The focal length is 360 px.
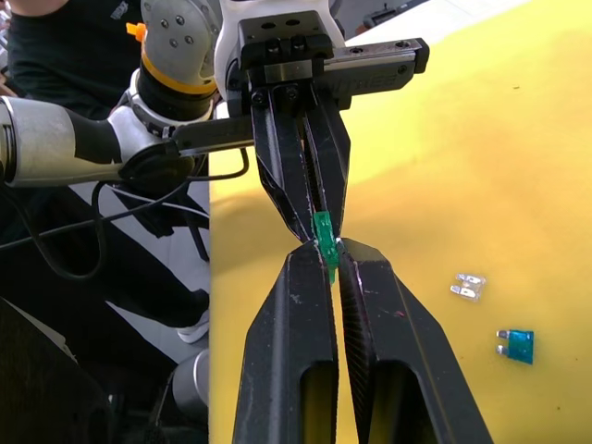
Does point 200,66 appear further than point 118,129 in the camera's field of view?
No

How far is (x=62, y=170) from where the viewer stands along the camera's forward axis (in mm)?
272

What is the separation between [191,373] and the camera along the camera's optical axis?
1.331ft

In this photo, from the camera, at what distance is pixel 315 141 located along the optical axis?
133mm

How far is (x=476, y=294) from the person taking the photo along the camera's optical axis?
23.9 centimetres

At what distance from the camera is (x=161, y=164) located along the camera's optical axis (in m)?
0.30

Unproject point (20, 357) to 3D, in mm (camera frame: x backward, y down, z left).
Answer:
(-220, 84, 171)

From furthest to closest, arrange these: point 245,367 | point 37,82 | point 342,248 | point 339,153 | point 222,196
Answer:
1. point 37,82
2. point 222,196
3. point 339,153
4. point 342,248
5. point 245,367

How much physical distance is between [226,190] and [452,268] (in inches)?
10.43

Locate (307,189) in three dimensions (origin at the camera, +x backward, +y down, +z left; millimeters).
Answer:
(-118, -11, -4)

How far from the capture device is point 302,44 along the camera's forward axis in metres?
0.14

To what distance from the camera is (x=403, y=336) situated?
2.44 inches

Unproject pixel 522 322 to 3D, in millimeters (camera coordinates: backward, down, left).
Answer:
(-219, 62, -140)

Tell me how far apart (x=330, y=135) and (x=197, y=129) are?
0.199ft

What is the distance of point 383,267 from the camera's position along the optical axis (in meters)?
0.08

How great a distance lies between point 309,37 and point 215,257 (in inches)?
10.44

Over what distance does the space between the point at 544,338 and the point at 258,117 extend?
20.7 cm

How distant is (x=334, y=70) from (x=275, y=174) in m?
0.06

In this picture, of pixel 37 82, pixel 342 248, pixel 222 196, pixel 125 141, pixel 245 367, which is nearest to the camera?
pixel 245 367

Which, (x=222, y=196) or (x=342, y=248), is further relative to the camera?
(x=222, y=196)

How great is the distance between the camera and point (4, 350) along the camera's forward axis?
212mm

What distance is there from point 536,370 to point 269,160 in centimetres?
19.5

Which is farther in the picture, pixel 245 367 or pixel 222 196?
pixel 222 196
